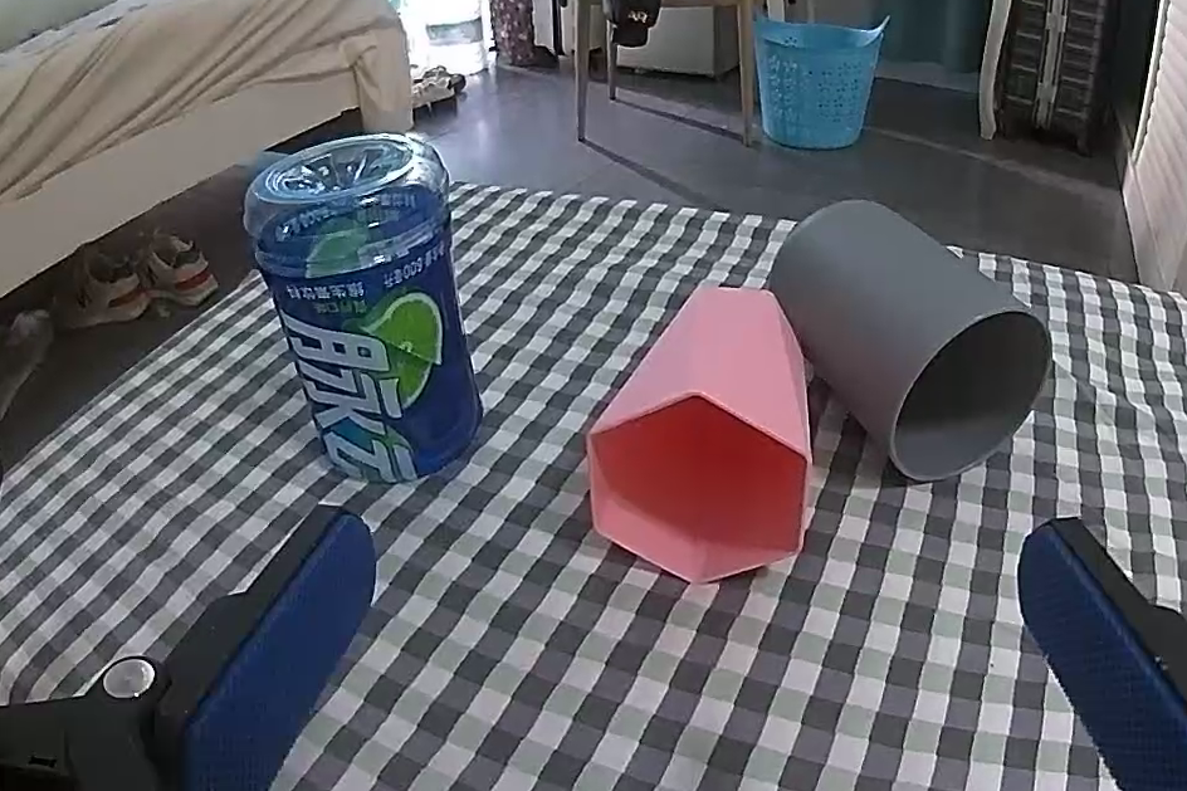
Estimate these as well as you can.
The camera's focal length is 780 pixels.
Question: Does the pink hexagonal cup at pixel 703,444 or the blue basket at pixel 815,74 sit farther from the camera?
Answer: the blue basket

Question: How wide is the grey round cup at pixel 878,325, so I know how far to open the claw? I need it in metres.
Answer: 0.065 metres

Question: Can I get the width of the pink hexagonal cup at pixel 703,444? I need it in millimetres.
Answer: 62 millimetres

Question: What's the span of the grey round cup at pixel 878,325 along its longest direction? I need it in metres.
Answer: 0.114 metres

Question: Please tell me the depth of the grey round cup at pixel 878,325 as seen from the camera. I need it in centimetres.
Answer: 25.4 centimetres

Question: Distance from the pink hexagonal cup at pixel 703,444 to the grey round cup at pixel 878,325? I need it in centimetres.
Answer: 8.0 centimetres

